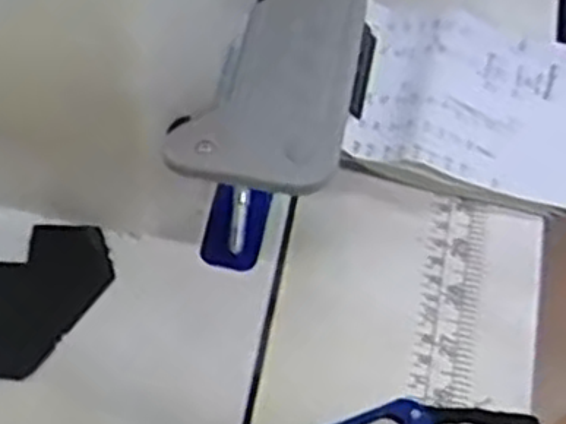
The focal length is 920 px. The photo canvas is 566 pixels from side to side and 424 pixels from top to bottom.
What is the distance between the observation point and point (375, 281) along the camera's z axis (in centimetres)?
45.3

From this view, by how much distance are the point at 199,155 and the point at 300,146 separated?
0.133 ft

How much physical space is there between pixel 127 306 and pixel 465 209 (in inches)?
6.80

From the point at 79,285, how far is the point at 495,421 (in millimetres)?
198

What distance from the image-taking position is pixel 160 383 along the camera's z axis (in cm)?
42.3

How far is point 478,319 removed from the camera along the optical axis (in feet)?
1.441

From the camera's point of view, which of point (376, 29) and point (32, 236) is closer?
point (32, 236)

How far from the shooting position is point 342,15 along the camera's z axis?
41.1cm

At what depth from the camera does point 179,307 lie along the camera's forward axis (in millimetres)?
444

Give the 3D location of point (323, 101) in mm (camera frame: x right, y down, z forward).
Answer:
(17, -46, 387)

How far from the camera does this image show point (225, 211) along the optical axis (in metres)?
0.464

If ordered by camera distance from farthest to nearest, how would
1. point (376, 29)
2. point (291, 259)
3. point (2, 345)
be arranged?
1. point (376, 29)
2. point (291, 259)
3. point (2, 345)

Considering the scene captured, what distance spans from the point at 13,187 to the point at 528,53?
0.285 metres

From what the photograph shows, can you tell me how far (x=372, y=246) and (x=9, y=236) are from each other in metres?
0.180

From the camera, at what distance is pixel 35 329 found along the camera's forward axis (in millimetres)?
422

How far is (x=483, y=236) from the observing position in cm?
46.1

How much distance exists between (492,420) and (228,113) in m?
0.174

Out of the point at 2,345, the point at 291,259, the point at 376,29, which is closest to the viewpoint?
the point at 2,345

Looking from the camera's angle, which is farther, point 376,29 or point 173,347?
point 376,29

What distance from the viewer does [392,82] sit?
49.6cm

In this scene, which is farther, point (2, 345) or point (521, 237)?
point (521, 237)

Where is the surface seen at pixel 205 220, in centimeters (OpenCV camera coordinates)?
(-3.9, 0.4, 46.2)

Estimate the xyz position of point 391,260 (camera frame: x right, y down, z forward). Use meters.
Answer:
(0.053, 0.024, 0.461)
